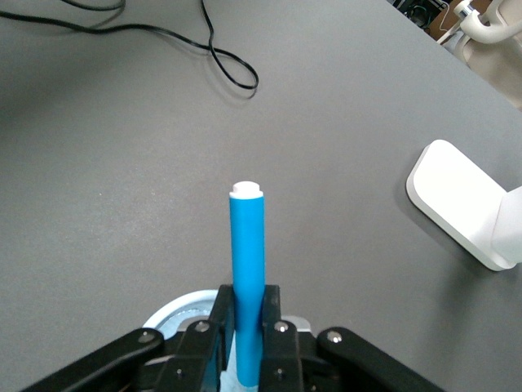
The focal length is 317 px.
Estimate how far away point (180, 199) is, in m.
0.301
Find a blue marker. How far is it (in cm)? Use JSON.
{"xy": [247, 253], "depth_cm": 13.9}
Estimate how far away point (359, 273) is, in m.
0.331
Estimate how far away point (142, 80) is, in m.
0.338
